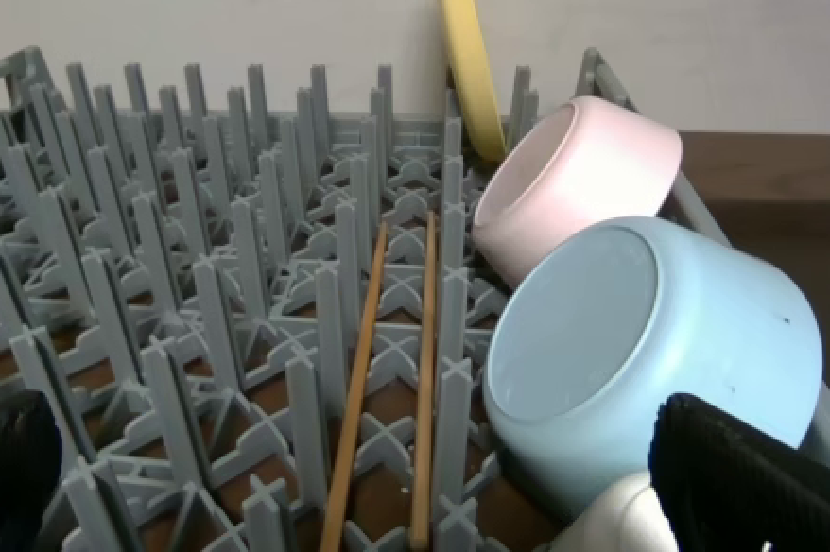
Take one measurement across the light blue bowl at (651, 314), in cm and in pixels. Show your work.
True size ≈ 11.2 cm
Edges: (484, 401), (807, 299)
Apparent size = √((807 − 484)² + (401 − 299)²) = 339 px
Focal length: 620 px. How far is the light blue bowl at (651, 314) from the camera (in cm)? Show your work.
Depth = focal length × true size / apparent size = 620 × 11.2 / 339 = 20.5 cm
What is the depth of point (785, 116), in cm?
56.2
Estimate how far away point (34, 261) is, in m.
0.406
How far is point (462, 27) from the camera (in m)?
0.387
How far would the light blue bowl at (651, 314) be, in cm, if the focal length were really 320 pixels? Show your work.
Depth = focal length × true size / apparent size = 320 × 11.2 / 339 = 10.6 cm
